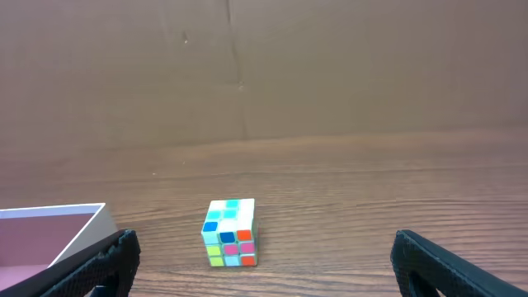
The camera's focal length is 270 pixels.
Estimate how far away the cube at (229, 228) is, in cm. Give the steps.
Real span ≈ 7.8 cm
Edges: (229, 200), (229, 266)
Apparent span = 266 − 200 = 66 px
Depth = focal length × real span ÷ apparent span = 270 × 7.8 ÷ 66 = 31.9 cm
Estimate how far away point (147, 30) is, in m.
0.55
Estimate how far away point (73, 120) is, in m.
0.66
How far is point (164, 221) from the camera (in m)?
0.41
